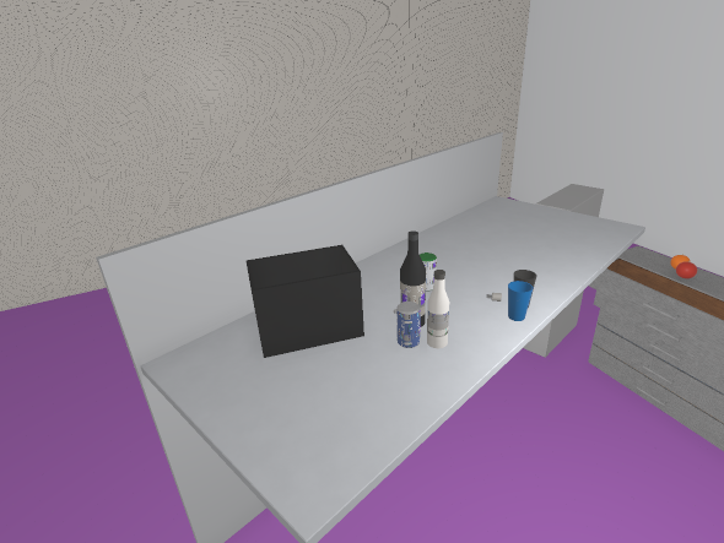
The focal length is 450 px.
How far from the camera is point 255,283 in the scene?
1395 mm

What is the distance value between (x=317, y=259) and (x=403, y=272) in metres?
0.28

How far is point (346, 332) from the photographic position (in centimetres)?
133.7

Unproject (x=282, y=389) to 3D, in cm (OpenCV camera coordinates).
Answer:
(-20.4, 30.5, 117.0)

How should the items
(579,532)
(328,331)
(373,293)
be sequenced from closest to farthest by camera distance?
(328,331) → (373,293) → (579,532)

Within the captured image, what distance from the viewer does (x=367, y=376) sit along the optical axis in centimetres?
119.6

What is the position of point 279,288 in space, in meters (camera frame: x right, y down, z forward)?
(-0.221, 0.046, 1.211)

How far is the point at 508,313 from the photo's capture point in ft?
4.61

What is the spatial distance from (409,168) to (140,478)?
5.917 feet

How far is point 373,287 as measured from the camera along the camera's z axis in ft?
5.34

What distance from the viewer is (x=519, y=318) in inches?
54.46

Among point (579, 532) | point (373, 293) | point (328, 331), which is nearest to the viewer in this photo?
point (328, 331)

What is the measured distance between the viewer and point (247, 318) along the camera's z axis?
4.873ft

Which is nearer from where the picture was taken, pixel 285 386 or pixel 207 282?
pixel 285 386

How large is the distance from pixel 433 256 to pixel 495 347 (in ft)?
1.31

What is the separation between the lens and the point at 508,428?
7.120 ft

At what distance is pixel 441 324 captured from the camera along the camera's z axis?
1.25 metres

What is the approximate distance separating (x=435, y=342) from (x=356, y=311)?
0.792ft

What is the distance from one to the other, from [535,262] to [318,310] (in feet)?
3.05

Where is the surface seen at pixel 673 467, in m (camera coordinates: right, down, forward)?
(1.344, 0.849, 1.928)

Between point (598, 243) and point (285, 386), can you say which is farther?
point (598, 243)

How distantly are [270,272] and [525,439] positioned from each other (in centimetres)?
149.1

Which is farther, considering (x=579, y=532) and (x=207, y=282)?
(x=579, y=532)
